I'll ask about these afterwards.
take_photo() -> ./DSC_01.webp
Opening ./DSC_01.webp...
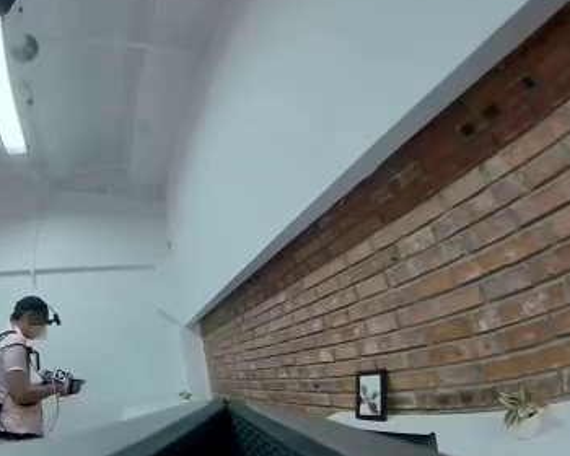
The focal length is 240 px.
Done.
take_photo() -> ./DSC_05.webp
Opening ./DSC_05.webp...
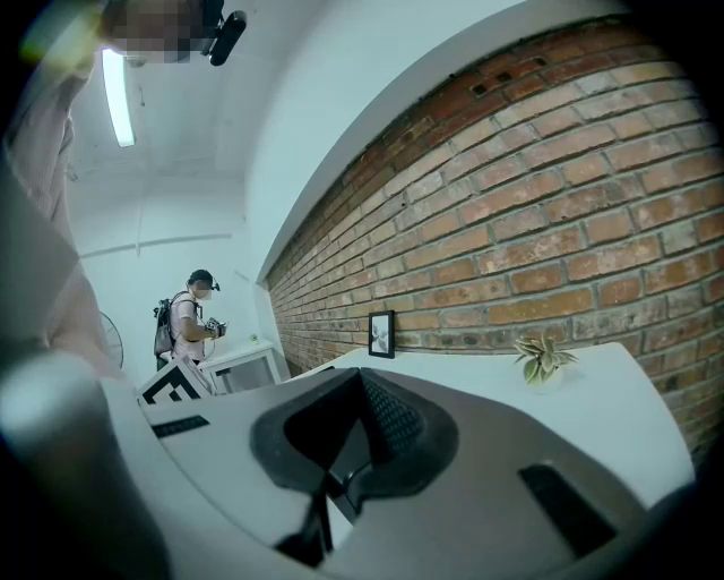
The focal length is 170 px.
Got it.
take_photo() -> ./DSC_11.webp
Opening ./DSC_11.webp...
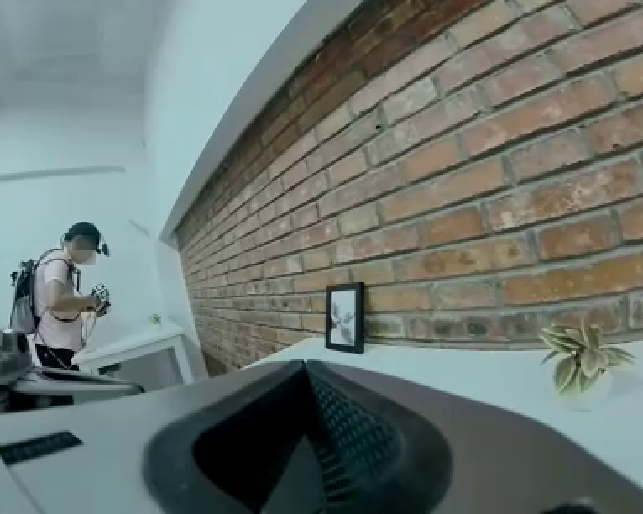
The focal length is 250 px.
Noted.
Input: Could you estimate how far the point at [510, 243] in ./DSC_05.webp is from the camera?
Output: By my estimate, the point at [510, 243] in ./DSC_05.webp is 0.28 m from the camera.
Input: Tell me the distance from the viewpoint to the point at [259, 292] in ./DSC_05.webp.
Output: The camera sees the point at [259, 292] in ./DSC_05.webp at a depth of 1.90 m.
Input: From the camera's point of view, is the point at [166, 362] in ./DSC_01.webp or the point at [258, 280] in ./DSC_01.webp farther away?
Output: Of the pair the point at [258, 280] in ./DSC_01.webp and the point at [166, 362] in ./DSC_01.webp, the one farther out is the point at [166, 362] in ./DSC_01.webp.
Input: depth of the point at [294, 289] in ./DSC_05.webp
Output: The point at [294, 289] in ./DSC_05.webp has a depth from the camera of 1.21 m.
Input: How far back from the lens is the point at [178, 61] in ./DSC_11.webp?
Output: The point at [178, 61] in ./DSC_11.webp appears at a camera distance of 0.94 m.
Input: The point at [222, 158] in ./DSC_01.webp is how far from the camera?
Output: The estimated depth of the point at [222, 158] in ./DSC_01.webp from the camera is 1.38 m.
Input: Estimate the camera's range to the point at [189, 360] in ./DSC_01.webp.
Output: The camera sees the point at [189, 360] in ./DSC_01.webp at a depth of 1.91 m.
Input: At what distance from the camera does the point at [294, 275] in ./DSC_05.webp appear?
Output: The point at [294, 275] in ./DSC_05.webp lies at roughly 1.18 m from the camera.
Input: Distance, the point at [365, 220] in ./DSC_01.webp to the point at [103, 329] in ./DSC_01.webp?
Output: The segment joining the point at [365, 220] in ./DSC_01.webp and the point at [103, 329] in ./DSC_01.webp has a length of 2.29 m.
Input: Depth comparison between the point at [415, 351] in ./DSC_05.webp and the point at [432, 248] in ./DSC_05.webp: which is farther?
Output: Between the point at [415, 351] in ./DSC_05.webp and the point at [432, 248] in ./DSC_05.webp, the greater distance from the camera belongs to the point at [415, 351] in ./DSC_05.webp.
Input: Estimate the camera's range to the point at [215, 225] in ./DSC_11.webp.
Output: The point at [215, 225] in ./DSC_11.webp appears at a camera distance of 1.19 m.
